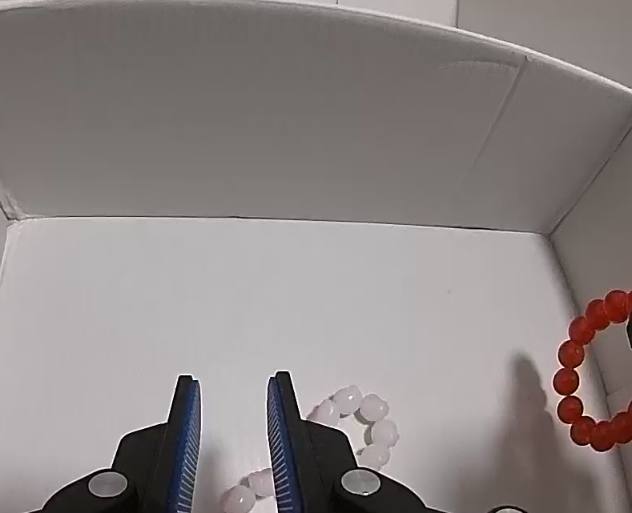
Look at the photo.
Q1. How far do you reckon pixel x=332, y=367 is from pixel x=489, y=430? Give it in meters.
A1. The distance is about 0.083 m.

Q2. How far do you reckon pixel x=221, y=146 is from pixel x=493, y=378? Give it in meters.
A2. The distance is about 0.170 m.

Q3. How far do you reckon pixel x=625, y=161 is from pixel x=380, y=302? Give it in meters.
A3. The distance is about 0.164 m.

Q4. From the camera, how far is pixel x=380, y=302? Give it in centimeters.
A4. It's 24.1 cm away.

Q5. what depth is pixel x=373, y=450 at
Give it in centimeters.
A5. I'd say 19.1 cm.

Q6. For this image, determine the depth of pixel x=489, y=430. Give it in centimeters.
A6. Pixel x=489, y=430 sits about 21.3 cm away.

